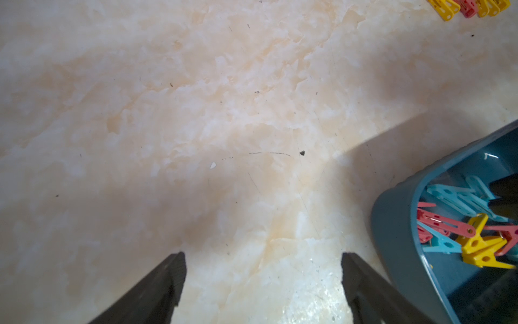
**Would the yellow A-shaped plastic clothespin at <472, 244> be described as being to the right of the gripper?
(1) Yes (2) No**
1

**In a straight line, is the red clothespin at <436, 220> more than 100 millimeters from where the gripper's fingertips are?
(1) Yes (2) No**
1

